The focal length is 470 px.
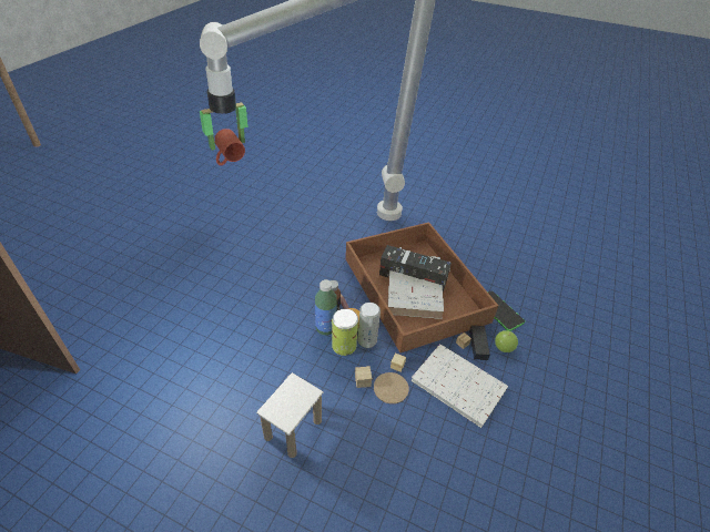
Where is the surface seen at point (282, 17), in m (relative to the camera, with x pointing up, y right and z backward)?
(0.634, -0.185, -1.207)

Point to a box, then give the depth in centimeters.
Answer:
[414,265], 142.6 centimeters

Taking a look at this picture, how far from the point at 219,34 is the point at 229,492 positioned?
1088 mm

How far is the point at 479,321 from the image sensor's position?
4.420 feet

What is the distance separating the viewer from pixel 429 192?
72.86 inches

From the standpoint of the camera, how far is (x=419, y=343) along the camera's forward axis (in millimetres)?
1294

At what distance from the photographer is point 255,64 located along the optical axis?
8.888ft

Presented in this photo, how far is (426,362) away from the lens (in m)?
1.250

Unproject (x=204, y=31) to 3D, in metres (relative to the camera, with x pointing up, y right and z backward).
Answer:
(0.598, -0.383, -1.208)

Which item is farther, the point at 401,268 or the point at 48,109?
the point at 48,109

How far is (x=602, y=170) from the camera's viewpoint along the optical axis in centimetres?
202.2

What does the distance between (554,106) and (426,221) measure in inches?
49.62

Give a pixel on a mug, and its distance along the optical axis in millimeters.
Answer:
(232, 151), 1505 millimeters

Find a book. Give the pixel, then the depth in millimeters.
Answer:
(459,385), 1205 millimeters

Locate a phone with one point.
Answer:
(506, 314)

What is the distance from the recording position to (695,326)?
4.595 feet

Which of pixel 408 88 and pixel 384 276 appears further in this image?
pixel 384 276

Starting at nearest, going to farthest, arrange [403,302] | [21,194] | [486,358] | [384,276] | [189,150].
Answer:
[486,358]
[403,302]
[384,276]
[21,194]
[189,150]

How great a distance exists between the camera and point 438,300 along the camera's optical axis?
1.385m

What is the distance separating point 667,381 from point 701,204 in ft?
3.213

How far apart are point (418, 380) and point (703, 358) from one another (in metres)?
0.813
